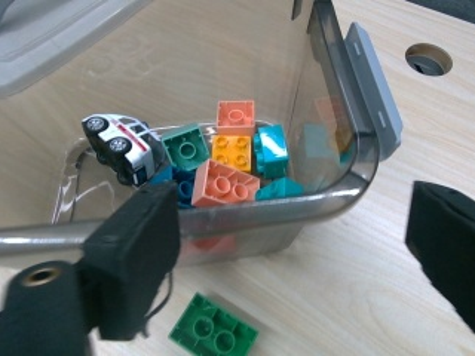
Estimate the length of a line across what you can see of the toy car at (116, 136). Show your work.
True span ≈ 6.3 cm
Edge pixels: (94, 114), (153, 173)
Span in pixels = √((153 − 94)² + (173 − 114)²) = 83 px
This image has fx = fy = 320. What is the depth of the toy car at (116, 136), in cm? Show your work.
Distance = focal length × true span / span in pixels = 320 × 6.3 / 83 = 24.3 cm
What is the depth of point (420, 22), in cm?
37.0
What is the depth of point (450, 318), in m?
0.23
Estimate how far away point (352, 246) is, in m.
0.25
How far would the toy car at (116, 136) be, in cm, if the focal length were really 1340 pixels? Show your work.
Distance = focal length × true span / span in pixels = 1340 × 6.3 / 83 = 101.7 cm
